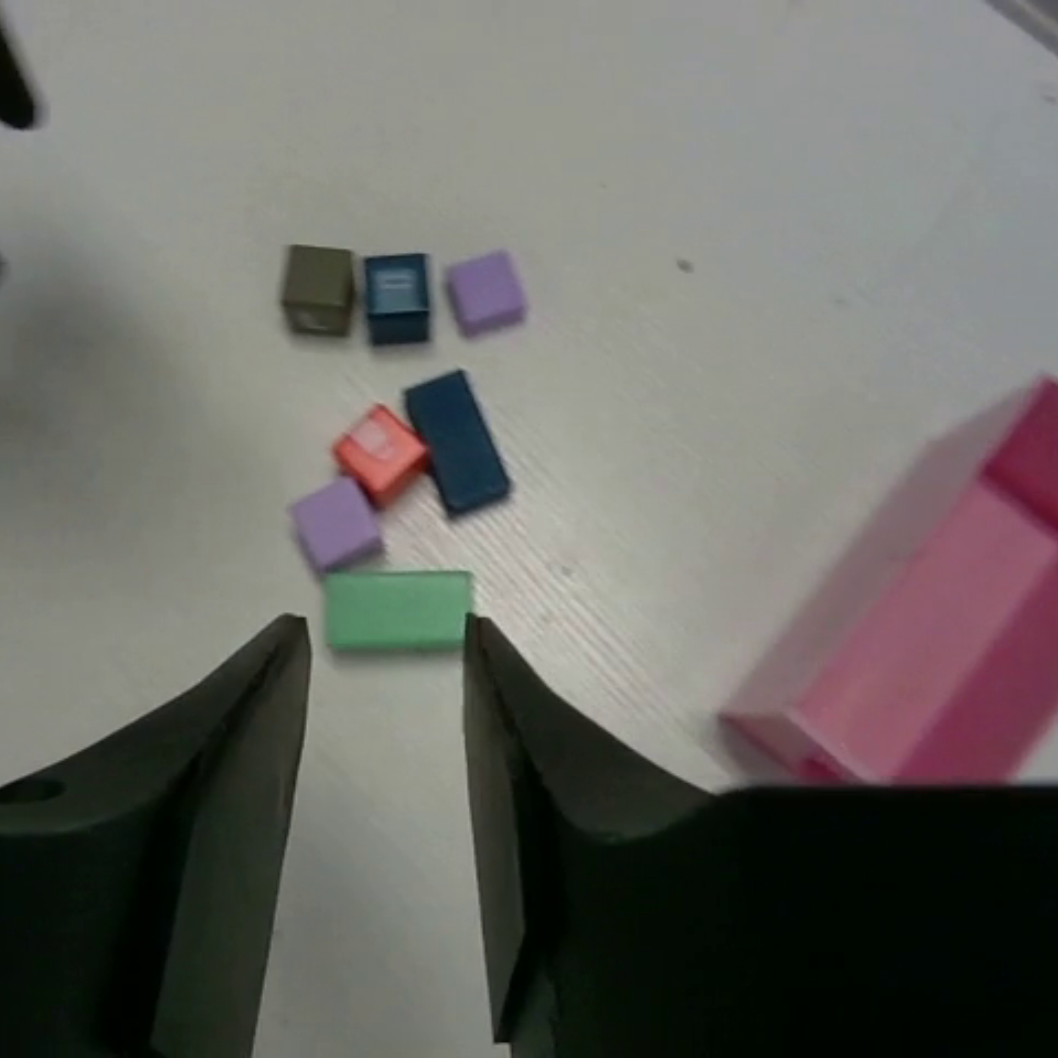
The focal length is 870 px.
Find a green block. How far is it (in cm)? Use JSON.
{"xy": [373, 611], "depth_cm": 34.5}
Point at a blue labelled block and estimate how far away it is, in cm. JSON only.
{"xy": [444, 408], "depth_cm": 37.7}
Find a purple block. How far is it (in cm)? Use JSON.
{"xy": [336, 523], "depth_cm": 35.3}
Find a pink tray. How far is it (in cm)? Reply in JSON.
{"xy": [957, 627], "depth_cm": 36.8}
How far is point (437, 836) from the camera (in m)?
0.355
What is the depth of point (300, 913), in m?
0.350
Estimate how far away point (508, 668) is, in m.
0.115
